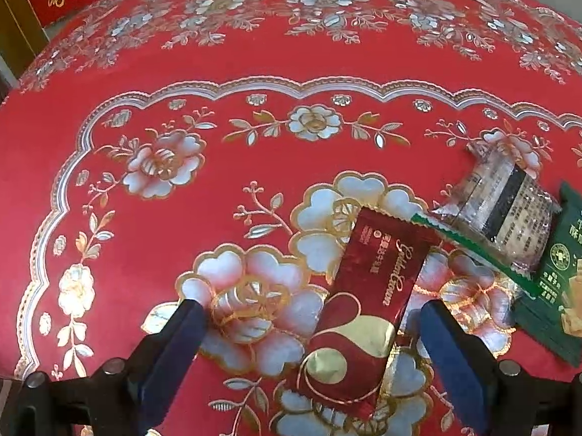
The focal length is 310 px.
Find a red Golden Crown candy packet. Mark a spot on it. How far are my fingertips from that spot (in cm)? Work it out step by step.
Where the fingertips would meet: pixel (310, 303), depth ≈ 13.1 cm
Red Golden Crown candy packet: pixel (340, 372), depth ≈ 10.7 cm
Ahead = object depth - fingertip depth = 10.7 - 13.1 = -2.4 cm
Right of the fingertips ≈ 1.2 cm
Down from the fingertips ≈ 2.2 cm
Total distance = √(ahead² + right² + down²) = √((-2.4)² + 1.2² + 2.2²) = 3.5 cm
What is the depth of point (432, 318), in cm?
10.1
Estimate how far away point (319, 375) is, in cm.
10.7
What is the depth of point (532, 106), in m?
0.175
